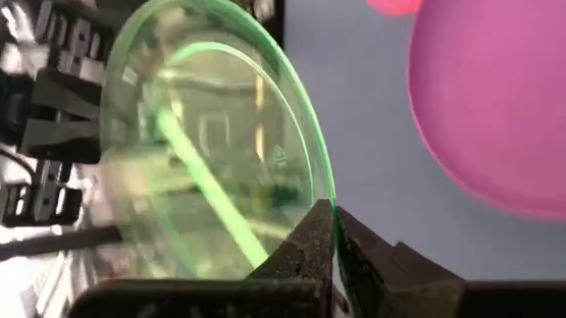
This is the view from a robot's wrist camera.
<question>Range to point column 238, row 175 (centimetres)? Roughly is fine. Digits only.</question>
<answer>16</answer>
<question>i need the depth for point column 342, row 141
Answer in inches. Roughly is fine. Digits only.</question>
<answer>17</answer>
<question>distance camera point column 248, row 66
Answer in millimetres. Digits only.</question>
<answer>139</answer>
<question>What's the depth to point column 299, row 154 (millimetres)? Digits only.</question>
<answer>131</answer>
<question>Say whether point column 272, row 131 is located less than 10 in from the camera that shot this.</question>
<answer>yes</answer>
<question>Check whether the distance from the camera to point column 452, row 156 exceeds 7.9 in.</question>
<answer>yes</answer>
